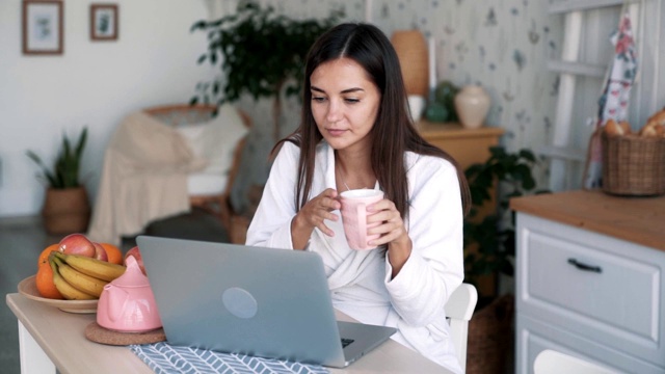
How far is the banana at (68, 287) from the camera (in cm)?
173.4
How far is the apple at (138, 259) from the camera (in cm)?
175.2
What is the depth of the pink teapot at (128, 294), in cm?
162.7
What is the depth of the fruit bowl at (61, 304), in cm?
174.4
